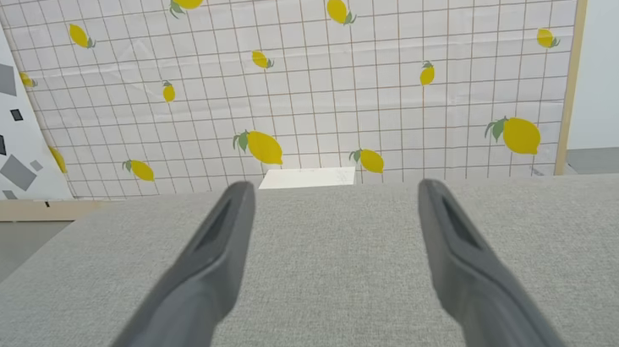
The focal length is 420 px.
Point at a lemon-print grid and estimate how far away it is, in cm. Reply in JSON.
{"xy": [341, 100], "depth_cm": 95.2}
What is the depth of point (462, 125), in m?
0.940
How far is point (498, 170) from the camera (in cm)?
97.5
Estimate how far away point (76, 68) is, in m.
0.998
